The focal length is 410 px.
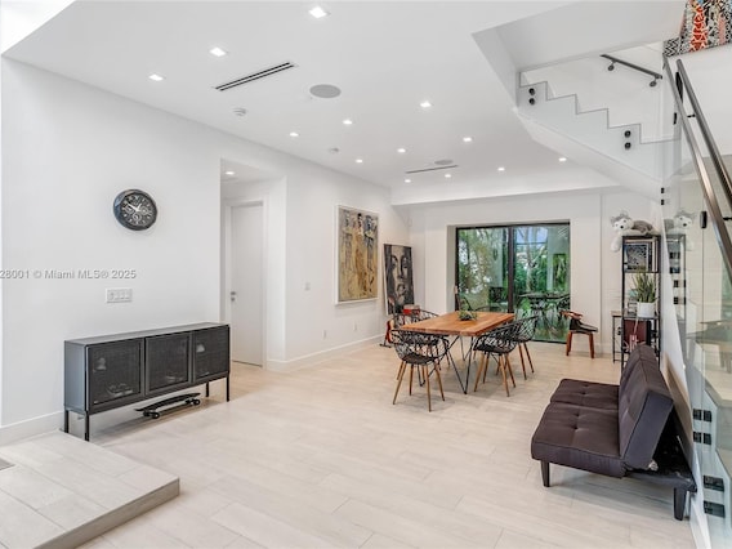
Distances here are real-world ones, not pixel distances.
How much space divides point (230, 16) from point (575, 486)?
3845 millimetres

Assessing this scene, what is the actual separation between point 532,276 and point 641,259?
8.70 feet

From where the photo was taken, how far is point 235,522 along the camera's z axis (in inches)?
94.3

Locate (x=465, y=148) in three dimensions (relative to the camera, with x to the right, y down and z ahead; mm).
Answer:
(1367, -1712, 5568)

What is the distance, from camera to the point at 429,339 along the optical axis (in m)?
4.68

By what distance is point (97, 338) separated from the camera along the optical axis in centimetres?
375

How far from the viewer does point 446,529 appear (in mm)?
2296

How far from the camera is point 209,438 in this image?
3603 mm

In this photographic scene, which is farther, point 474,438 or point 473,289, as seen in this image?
point 473,289

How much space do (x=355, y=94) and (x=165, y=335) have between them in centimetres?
289

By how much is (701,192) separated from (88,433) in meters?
4.66

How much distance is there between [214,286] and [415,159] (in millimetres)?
3351

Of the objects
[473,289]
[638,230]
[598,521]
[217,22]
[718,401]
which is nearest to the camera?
[718,401]

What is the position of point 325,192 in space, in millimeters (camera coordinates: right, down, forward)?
(-646, -1326, 6716)

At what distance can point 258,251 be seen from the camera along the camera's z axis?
6268mm

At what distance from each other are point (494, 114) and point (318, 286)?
363cm

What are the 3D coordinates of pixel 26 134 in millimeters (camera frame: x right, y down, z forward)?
(-2749, -1136, 3470)

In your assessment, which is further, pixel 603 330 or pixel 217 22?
pixel 603 330

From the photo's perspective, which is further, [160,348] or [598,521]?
[160,348]

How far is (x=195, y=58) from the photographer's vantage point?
10.8 ft

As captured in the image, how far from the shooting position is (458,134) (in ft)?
16.3

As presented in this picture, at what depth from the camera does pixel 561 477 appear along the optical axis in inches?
112

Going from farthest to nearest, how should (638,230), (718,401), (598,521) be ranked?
(638,230), (598,521), (718,401)
